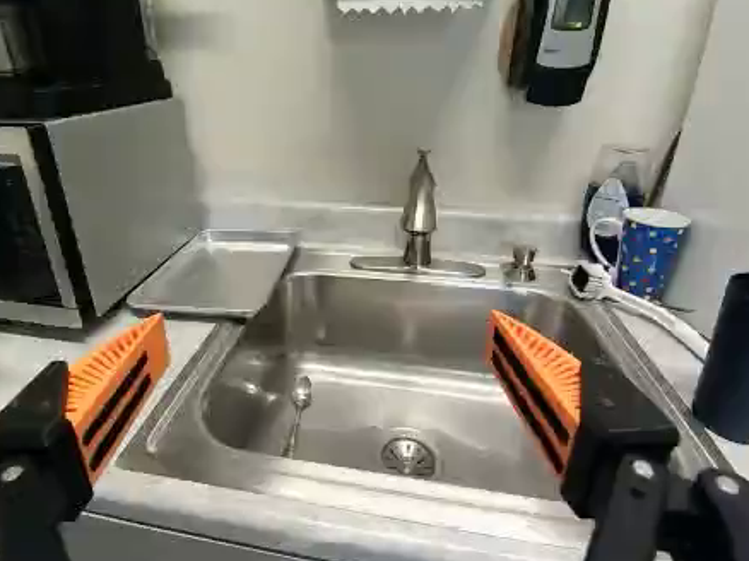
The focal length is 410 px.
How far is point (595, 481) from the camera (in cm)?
11.0
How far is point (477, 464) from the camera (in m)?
0.65
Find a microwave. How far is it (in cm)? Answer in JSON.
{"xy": [129, 197], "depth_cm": 66.9}
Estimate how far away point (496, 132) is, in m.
0.79
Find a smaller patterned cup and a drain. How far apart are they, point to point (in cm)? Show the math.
Smaller patterned cup: pixel (650, 252), depth ≈ 64.1 cm
Drain: pixel (409, 454), depth ≈ 67.7 cm
Offset across the image ≈ 50.4 cm
Depth offset = 67.7 − 64.1 = 3.6 cm
Straight-line distance = √(offset across the image² + depth offset²) = √(50.4² + 3.6²) = 50.5 cm
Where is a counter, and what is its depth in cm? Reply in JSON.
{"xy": [445, 548], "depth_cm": 35.1}
